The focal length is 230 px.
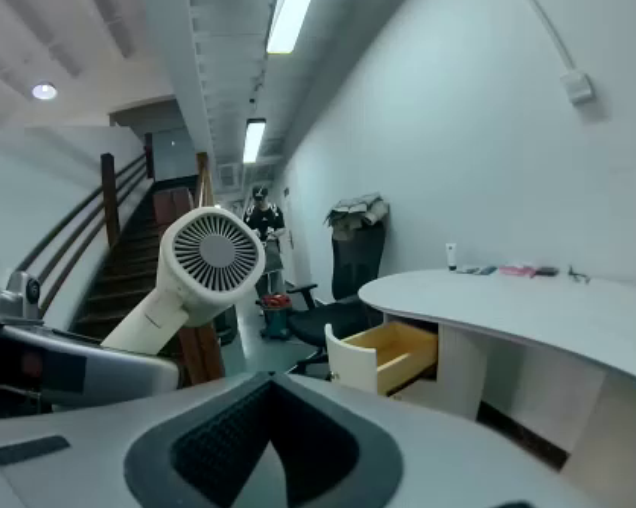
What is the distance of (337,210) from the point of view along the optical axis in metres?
1.506

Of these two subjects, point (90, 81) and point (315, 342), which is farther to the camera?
point (90, 81)

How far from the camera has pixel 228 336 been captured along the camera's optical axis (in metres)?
2.107

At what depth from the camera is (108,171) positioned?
2.210 meters

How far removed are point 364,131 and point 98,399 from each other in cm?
181.0

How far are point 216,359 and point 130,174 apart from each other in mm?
3848

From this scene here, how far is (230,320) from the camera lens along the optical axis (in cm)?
224.3

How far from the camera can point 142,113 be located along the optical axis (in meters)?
3.786

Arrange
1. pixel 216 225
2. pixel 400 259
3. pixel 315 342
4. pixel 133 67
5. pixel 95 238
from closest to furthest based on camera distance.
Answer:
pixel 216 225 < pixel 315 342 < pixel 400 259 < pixel 95 238 < pixel 133 67

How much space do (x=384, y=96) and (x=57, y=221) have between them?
9.251 ft

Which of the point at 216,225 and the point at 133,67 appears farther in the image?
the point at 133,67

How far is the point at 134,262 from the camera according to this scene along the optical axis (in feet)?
6.539

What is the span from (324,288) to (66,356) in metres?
2.741

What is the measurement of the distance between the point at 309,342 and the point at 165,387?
125.6cm

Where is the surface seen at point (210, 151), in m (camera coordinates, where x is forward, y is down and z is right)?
(2.830, -1.454, -1.436)

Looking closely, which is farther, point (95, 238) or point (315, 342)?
point (95, 238)

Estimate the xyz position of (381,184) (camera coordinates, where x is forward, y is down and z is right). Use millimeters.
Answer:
(1526, -457, 426)

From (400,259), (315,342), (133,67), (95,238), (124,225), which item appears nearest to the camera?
(315,342)

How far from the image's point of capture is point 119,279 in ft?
5.642

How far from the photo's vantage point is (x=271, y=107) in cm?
236.5

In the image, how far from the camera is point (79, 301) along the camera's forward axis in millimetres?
1399

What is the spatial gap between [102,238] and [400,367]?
10.288 feet

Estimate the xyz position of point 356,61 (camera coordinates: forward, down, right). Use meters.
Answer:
(1.401, -1.355, 0.328)
